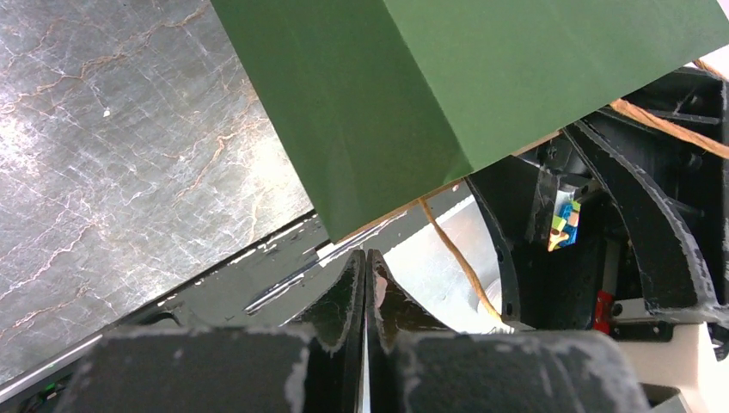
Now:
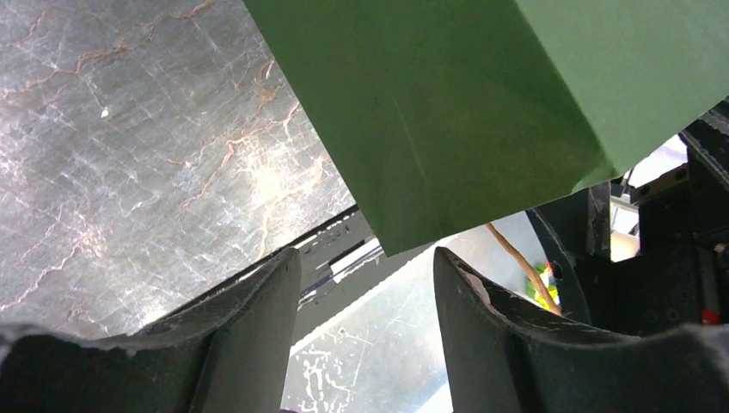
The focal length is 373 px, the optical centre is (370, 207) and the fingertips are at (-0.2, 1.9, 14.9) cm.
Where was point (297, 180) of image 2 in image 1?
[284, 172]
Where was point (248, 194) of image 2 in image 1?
[238, 185]
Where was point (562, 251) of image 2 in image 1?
[502, 238]
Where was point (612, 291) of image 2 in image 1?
[544, 273]
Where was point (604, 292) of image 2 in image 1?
[536, 274]
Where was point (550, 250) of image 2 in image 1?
[495, 237]
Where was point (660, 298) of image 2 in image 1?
[573, 280]
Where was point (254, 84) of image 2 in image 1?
[242, 85]
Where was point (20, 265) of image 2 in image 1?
[34, 247]
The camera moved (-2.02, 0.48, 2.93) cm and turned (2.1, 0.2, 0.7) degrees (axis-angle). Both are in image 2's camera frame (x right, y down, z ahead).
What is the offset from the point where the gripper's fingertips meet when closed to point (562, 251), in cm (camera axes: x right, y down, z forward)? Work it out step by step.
Match in image 1: (502, 238)
Lens distortion: small
Without the rotation = (502, 238) rotated by (-2.1, -0.2, -0.7) degrees = (501, 250)
Shift in x = 501 - 562 = -61 px
Pixels from centre = 501 - 370 = 131 px
Depth = (focal length · move right - pixels from centre · move ahead) / shift = (373 · (-2.02) - 131 · 2.93) / (-61) = (-753.46 - 383.83) / (-61) = -1137.29 / (-61) = 18.6 cm
Right of the camera = (x - centre x) · depth / focal length = (562 - 370) · 18.6 / 373 = 9.6 cm
Down from the camera = (y - centre y) · depth / focal length = (251 - 207) · 18.6 / 373 = 2.2 cm
From the fingertips = (right, down, depth) - fingertips = (9.6, 2.2, 18.6) - (-0.2, 1.9, 14.9) = (9.8, 0.3, 3.7) cm
Is that point where the fingertips would close? no
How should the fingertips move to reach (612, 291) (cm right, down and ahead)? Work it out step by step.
Match in image 1: (544, 273)
Lens distortion: small
Without the rotation = (544, 273) rotated by (-2.1, -0.2, -0.7) degrees = (545, 285)
Shift in x = 545 - 612 = -67 px
Pixels from centre = 545 - 370 = 175 px
Depth = (focal length · move right - pixels from centre · move ahead) / shift = (373 · (-2.02) - 175 · 2.93) / (-67) = (-753.46 - 512.75) / (-67) = -1266.21 / (-67) = 18.9 cm
Right of the camera ≈ 12.4 cm
Down from the camera ≈ 4.3 cm
From the fingertips = (right, down, depth) - fingertips = (12.4, 4.3, 18.9) - (-0.2, 1.9, 14.9) = (12.6, 2.4, 4.0) cm
Is that point where the fingertips would close? no
